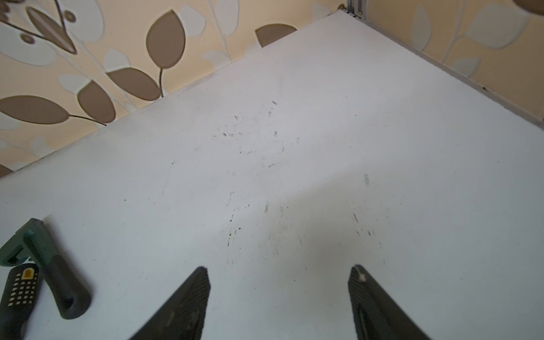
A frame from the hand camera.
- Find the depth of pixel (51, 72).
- 42 centimeters, roughly.
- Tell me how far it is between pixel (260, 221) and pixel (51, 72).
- About 53 centimeters apart.
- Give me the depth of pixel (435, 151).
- 21 centimeters from the camera.
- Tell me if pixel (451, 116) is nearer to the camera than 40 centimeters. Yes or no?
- yes
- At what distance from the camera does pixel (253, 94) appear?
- The camera is 37 centimeters from pixel (253, 94).
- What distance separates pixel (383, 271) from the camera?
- Roughly 17 centimeters from the viewpoint.
